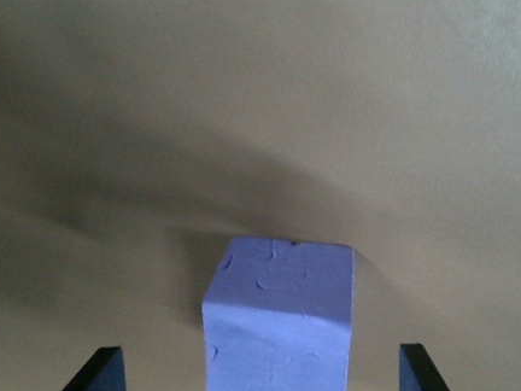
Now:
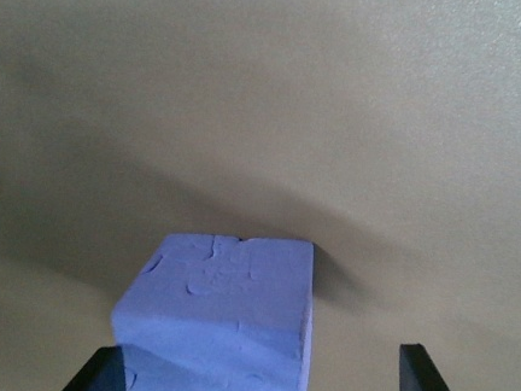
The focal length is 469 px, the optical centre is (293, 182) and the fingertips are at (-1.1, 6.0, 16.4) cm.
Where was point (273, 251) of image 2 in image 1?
[321, 255]
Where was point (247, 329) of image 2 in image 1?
[308, 318]
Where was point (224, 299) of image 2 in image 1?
[288, 294]
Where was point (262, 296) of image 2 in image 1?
[317, 292]
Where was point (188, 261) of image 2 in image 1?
[254, 261]
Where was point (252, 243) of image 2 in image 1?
[304, 247]
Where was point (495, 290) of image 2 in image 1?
[506, 277]
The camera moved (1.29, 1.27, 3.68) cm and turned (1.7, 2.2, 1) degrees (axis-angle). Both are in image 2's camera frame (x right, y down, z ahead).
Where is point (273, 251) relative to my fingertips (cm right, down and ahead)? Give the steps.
Match in image 1: (321, 255)
Lens distortion: small
With the camera's turn undone = (321, 255) rotated by (-1.7, -2.2, -1) degrees = (304, 269)
Disparity in x = 304 - 273 = 31 px
Pixels from centre = 304 - 293 = 11 px
Depth = (focal length * move right - pixels from centre * move ahead) / disparity = (469 * 1.29 - 11 * 3.68) / 31 = (605.01 - 40.48) / 31 = 564.53 / 31 = 18.2 cm
Right of the camera = (x - centre x) * depth / focal length = (273 - 293) * 18.2 / 469 = -0.8 cm
Down from the camera = (y - centre y) * depth / focal length = (251 - 182) * 18.2 / 469 = 2.7 cm
From the fingertips = (right, down, depth) - fingertips = (-0.8, 2.7, 18.2) - (-1.1, 6.0, 16.4) = (0.3, -3.3, 1.8) cm
If I closed now, would that point be between the fingertips? no
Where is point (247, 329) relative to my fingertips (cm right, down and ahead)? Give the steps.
Match in image 1: (308, 318)
Lens distortion: small
With the camera's turn undone = (308, 318) rotated by (-1.7, -2.2, -1) degrees = (293, 333)
Disparity in x = 293 - 247 = 46 px
Pixels from centre = 293 - 293 = 0 px
Depth = (focal length * move right - pixels from centre * move ahead) / disparity = (469 * 1.29 - 0 * 3.68) / 46 = (605.01 - 0) / 46 = 605.01 / 46 = 13.2 cm
Right of the camera = (x - centre x) * depth / focal length = (247 - 293) * 13.2 / 469 = -1.3 cm
Down from the camera = (y - centre y) * depth / focal length = (329 - 182) * 13.2 / 469 = 4.1 cm
From the fingertips = (right, down, depth) - fingertips = (-1.3, 4.1, 13.2) - (-1.1, 6.0, 16.4) = (-0.2, -1.9, -3.2) cm
If I closed now, would that point be between the fingertips? no
